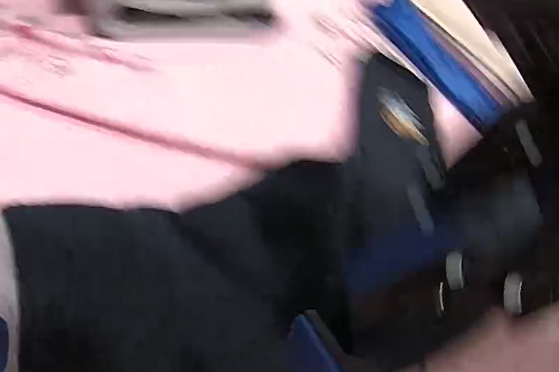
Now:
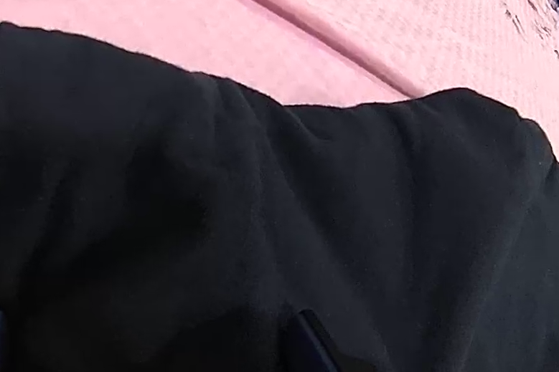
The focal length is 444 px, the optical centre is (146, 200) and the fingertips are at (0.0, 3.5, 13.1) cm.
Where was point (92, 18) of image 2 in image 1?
[33, 179]
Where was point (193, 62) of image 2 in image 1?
[111, 193]
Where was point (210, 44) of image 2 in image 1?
[119, 178]
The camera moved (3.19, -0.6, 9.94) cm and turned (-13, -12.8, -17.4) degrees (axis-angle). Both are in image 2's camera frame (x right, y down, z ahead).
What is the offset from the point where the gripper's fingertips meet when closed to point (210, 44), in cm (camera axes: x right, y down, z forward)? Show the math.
Same point in image 1: (119, 178)
Lens distortion: too large to triangulate
Depth ≈ 19.0 cm
Right of the camera ≈ 2.9 cm
Down from the camera ≈ -7.0 cm
From the fingertips = (right, down, depth) - fingertips = (2.9, -7.0, 19.0) - (0.0, 3.5, 13.1) = (2.9, -10.5, 5.9) cm
Between the fingers? no
